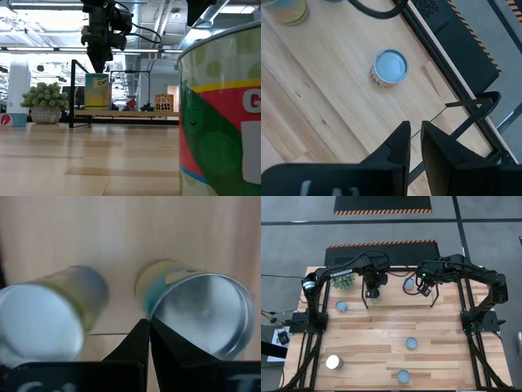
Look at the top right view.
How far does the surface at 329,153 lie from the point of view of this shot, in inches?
14.8 inches.
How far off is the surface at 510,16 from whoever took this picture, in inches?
64.5 inches.
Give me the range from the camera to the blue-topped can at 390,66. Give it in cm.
32.5 centimeters.
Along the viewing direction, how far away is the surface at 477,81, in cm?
143.5 centimeters.
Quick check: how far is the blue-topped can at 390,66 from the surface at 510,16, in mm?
1890 millimeters.
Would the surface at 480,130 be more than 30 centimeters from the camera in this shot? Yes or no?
Yes.
